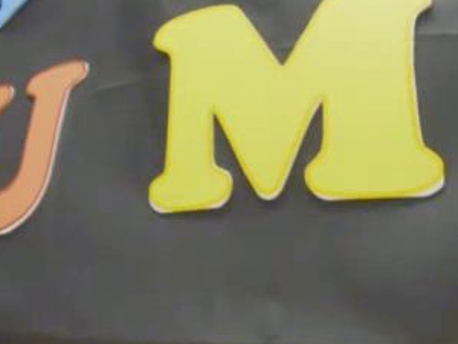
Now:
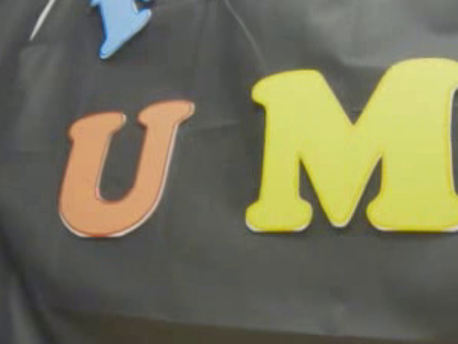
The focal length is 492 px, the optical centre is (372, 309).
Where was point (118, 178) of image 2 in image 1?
[4, 162]
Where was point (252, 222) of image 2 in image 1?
[158, 201]
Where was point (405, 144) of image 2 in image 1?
[352, 85]
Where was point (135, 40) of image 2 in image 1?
[29, 4]
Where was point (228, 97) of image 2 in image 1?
[128, 50]
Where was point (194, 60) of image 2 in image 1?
[92, 15]
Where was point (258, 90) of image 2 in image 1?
[162, 36]
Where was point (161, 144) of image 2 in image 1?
[50, 115]
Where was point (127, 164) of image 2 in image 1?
[13, 144]
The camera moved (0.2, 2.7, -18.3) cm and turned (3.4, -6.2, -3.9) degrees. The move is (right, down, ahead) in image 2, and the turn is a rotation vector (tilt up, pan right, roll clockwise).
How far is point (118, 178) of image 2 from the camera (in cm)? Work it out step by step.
Match in image 1: (4, 162)
Lens distortion: too large to triangulate
Estimated depth ~ 83.6 cm
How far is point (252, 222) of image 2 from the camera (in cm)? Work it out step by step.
Match in image 1: (158, 201)
Lens distortion: too large to triangulate
Estimated depth ~ 76.7 cm
